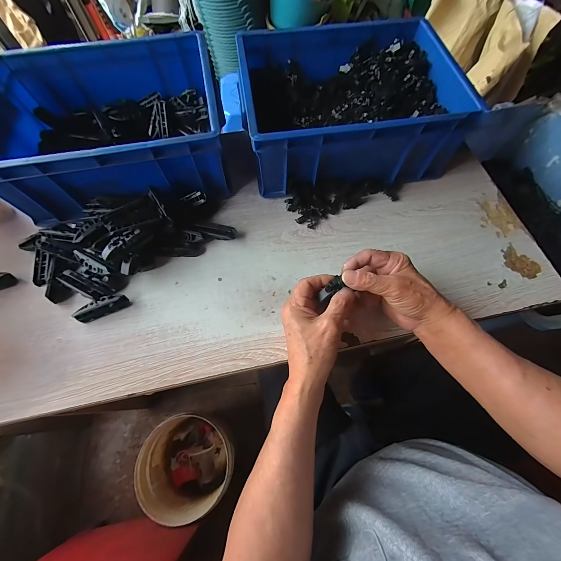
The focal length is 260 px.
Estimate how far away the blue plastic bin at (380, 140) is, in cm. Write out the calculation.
Opposite edges: (242, 107), (484, 107)
Actual size ≈ 42.9 cm
Size in the image = 484 - 242 = 242 px
Distance from the camera = focal length * actual size / size in the image = 260 * 42.9 / 242 = 46.1 cm
